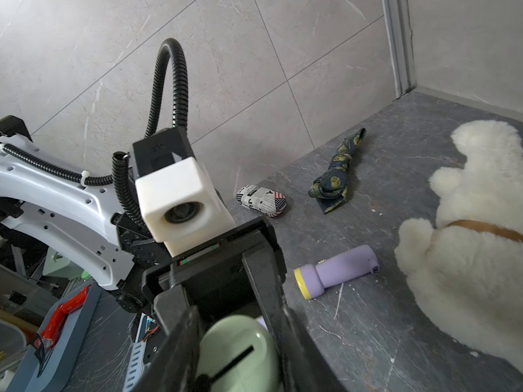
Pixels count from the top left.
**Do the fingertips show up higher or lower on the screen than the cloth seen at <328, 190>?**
lower

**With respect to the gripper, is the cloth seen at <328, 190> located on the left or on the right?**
right

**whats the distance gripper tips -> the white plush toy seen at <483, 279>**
244 mm

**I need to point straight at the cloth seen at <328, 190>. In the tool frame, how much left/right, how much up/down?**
right 174 mm; down 129 mm

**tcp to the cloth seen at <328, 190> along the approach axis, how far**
361 mm

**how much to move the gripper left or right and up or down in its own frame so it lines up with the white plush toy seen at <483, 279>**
right 216 mm; down 73 mm

